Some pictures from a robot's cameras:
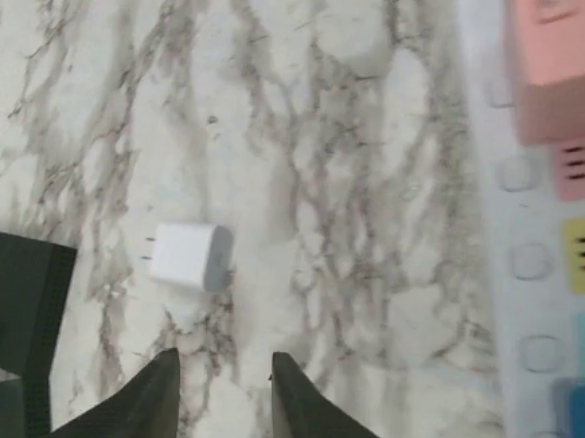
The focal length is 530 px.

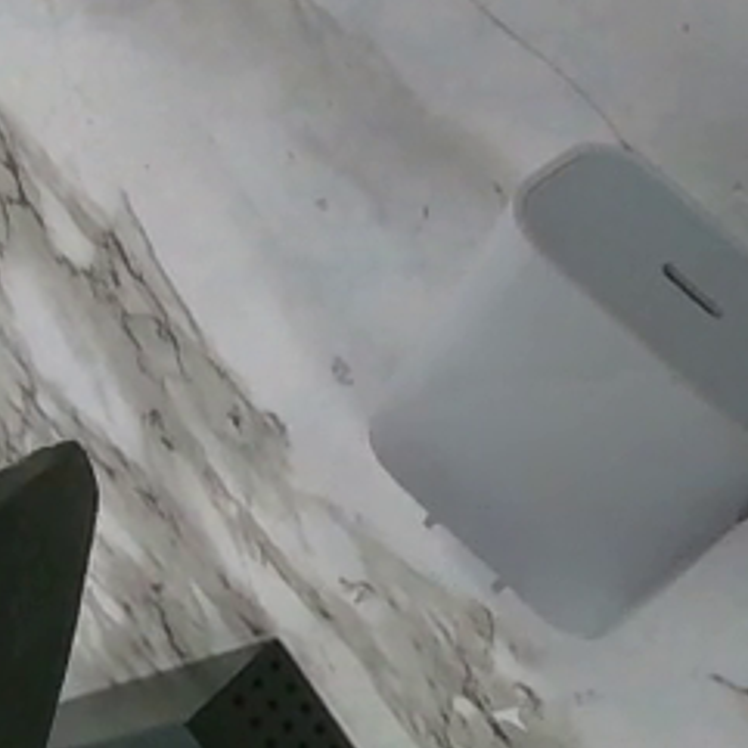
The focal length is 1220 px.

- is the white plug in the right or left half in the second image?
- Right.
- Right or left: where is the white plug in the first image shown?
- Left.
